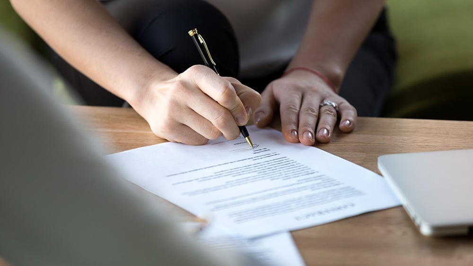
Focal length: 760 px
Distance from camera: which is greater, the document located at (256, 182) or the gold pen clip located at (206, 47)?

The gold pen clip.

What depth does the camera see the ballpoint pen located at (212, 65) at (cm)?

84.5 centimetres.

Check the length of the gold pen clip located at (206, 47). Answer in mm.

44 millimetres.

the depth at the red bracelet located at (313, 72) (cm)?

97.5 centimetres.

